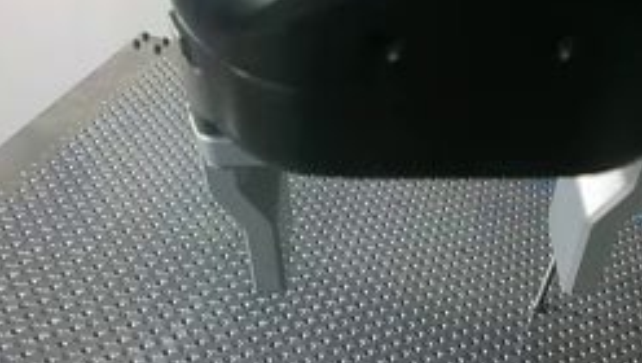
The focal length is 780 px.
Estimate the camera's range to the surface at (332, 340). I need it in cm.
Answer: 68.2 centimeters
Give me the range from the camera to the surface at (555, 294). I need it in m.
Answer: 0.781 meters
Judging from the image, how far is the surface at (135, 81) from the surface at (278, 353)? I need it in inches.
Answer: 20.3 inches
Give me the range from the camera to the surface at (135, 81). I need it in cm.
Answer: 104.8 centimeters
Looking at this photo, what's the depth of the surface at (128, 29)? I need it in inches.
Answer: 66.8 inches
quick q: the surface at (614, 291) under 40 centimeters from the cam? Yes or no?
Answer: no
